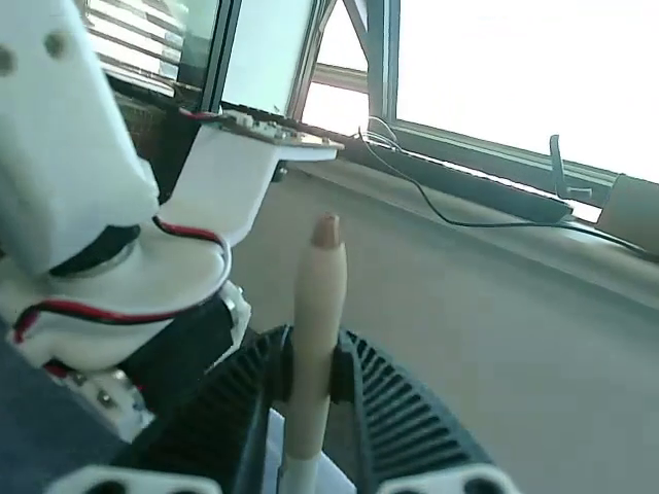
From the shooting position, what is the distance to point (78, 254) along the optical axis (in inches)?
4.35

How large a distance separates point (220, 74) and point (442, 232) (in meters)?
0.41

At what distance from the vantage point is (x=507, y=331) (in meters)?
0.44

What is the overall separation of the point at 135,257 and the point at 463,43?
76.9 centimetres

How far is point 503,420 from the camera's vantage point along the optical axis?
17.60 inches

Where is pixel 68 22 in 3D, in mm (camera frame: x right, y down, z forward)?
(-46, -38, 79)

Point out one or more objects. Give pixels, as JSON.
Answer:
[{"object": "cream pen", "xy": [316, 298]}]

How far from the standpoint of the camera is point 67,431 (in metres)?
0.38

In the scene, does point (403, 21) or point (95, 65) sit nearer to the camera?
point (95, 65)

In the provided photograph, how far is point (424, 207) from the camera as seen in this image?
44.6 centimetres

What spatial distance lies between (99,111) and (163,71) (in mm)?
633

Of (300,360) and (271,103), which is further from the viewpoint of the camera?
(271,103)

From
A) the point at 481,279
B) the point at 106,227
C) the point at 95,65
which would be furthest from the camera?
the point at 481,279

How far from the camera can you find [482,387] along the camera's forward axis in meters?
0.46

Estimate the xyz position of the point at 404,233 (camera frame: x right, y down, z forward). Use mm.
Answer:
(68, -16, 501)

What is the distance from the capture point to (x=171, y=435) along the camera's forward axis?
0.08m

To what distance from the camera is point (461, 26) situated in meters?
0.77

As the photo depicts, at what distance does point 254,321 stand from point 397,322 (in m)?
0.23
